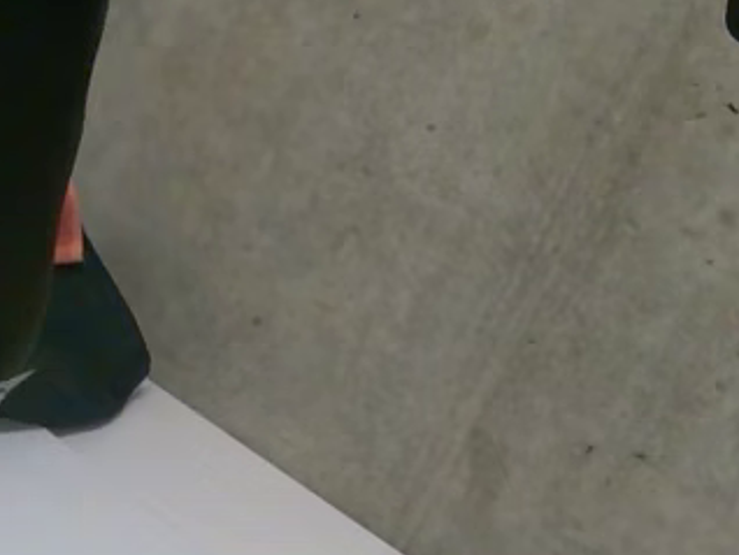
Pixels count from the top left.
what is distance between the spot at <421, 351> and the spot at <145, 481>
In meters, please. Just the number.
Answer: 0.231
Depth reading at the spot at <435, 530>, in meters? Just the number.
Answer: 0.731
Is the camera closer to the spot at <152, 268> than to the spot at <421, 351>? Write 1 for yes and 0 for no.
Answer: 0
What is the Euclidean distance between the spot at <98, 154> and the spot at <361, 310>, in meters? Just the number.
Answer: 0.322
